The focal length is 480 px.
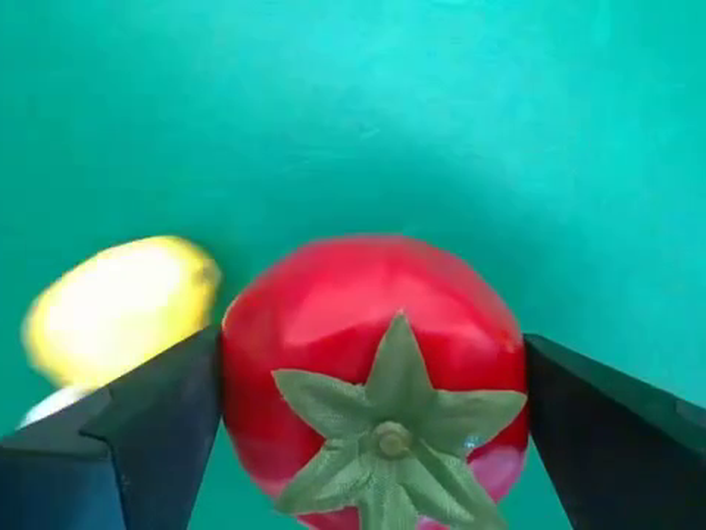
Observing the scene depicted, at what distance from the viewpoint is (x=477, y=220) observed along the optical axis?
178mm

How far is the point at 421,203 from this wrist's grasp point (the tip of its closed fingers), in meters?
0.08

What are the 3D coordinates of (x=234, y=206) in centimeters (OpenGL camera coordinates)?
(-4.7, 2.3, -18.8)

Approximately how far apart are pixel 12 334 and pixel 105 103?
0.377 feet

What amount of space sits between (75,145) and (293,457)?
169 mm

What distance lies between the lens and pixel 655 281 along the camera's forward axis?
0.17 m

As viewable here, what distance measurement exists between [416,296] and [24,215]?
0.19 m

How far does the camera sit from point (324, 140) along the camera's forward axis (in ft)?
0.59

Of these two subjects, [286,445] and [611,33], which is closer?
[286,445]

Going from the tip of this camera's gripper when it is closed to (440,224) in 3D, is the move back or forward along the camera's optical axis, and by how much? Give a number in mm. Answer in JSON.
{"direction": "forward", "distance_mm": 70}

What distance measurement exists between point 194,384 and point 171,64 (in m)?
0.15

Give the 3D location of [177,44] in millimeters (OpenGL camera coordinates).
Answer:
(-67, 84, -180)

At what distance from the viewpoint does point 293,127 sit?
0.590ft

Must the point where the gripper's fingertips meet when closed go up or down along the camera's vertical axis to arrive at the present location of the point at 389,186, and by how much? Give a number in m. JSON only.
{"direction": "up", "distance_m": 0.049}

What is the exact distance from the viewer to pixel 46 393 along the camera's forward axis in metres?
0.21

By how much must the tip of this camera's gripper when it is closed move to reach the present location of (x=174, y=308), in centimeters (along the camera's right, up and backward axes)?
(-6.6, 0.5, -4.9)

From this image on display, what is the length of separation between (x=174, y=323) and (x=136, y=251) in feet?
0.10

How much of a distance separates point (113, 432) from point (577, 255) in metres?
0.16

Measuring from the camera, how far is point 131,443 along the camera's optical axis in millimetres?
61

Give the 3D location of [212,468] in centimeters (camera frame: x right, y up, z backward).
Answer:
(-6.3, -9.1, -21.0)

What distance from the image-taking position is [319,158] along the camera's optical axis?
7.11 inches

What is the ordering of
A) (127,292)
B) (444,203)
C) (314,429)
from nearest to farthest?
(314,429), (127,292), (444,203)

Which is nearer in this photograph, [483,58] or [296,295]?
[296,295]

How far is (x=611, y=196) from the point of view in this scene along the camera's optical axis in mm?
170

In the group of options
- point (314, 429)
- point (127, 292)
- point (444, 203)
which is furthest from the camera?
point (444, 203)

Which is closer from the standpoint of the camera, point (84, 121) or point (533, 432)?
point (533, 432)

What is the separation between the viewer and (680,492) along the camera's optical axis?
6.5 cm
